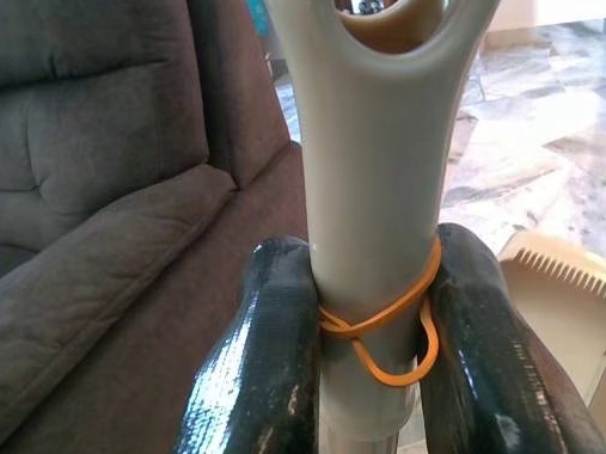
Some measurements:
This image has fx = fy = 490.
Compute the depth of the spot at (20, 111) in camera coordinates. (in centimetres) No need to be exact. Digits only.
91

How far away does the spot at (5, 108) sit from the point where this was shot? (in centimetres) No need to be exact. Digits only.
93

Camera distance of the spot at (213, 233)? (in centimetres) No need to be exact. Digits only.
83

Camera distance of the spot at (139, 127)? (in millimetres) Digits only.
802

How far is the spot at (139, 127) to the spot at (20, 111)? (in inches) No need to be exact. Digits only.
11

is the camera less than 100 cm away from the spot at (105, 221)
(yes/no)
yes

